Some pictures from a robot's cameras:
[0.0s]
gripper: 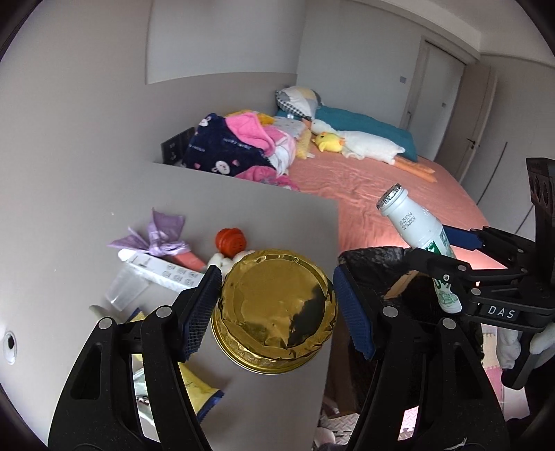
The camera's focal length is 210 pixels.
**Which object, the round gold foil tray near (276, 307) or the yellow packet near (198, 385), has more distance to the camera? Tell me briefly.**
Farther: the yellow packet

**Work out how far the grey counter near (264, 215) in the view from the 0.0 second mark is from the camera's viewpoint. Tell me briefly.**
It's about 392 millimetres away.

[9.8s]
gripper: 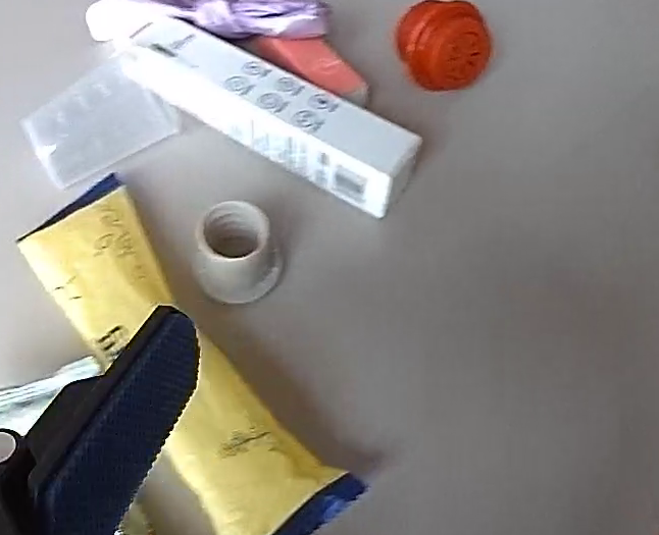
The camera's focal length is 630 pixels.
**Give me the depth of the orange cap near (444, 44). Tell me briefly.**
I'd estimate 258 millimetres.

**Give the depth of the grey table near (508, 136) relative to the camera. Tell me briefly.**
The depth is 277 millimetres.

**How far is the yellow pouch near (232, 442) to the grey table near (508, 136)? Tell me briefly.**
Straight line: 186 millimetres.

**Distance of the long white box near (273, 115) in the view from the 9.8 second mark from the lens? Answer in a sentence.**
The camera is 239 millimetres from the long white box near (273, 115) in the view from the 9.8 second mark.

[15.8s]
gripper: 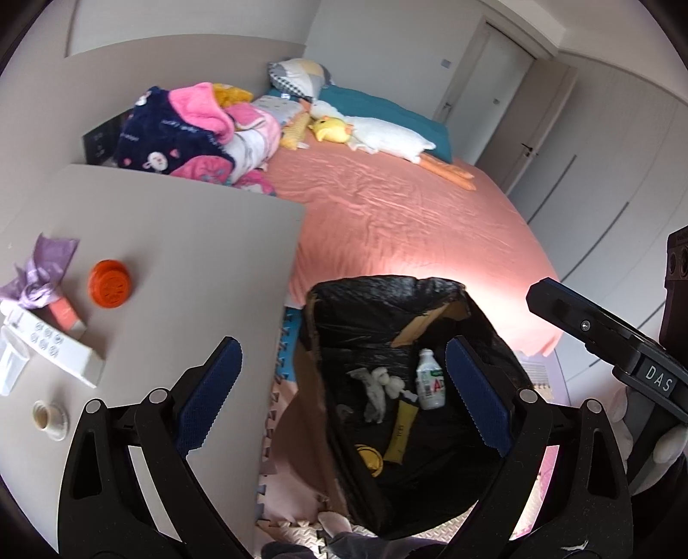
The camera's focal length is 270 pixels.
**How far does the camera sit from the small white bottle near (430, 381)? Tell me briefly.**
I'd estimate 523 millimetres.

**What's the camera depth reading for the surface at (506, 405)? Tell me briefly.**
That's 66 millimetres.

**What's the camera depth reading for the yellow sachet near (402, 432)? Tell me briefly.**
Somewhere near 437 millimetres.

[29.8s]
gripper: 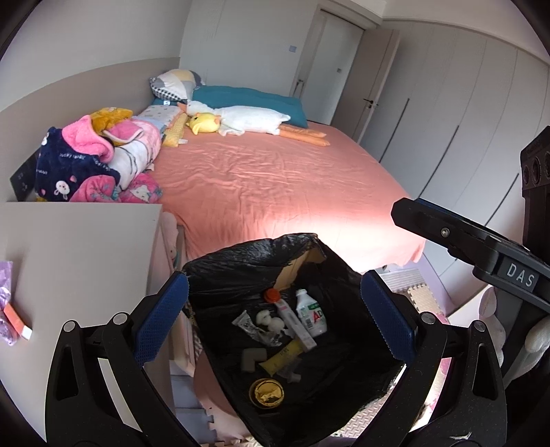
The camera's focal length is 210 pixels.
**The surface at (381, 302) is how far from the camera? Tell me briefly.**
Looks like 87 millimetres.

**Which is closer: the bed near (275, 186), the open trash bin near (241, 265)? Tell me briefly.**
The open trash bin is the nearer one.

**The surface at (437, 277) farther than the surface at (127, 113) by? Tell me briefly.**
858 millimetres farther.

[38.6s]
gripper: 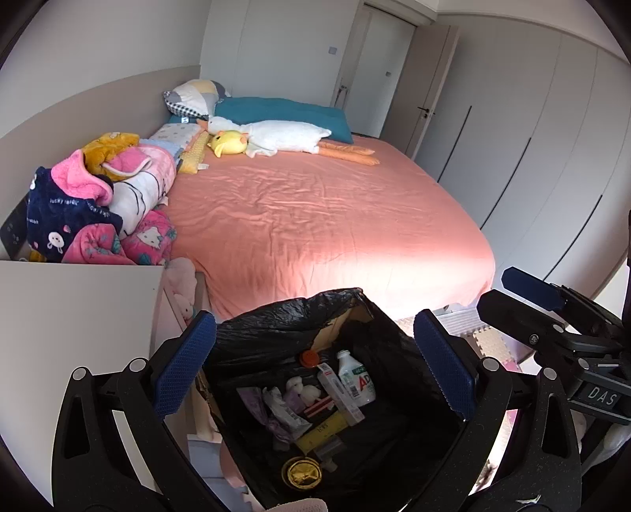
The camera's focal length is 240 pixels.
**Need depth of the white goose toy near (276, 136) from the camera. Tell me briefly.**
It's roughly 1290 millimetres from the lens.

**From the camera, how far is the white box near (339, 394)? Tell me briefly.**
I'd say 448 millimetres.

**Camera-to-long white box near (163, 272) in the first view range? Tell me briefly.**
It's roughly 239 millimetres from the lens.

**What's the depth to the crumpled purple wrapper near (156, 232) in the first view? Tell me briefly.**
Its depth is about 287 millimetres.

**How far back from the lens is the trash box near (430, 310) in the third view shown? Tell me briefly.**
Maybe 524 millimetres.

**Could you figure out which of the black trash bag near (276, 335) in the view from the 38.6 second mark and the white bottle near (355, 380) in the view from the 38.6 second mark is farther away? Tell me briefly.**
I'd go with the white bottle.

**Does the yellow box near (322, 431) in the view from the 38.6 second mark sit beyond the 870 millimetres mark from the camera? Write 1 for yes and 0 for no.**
0

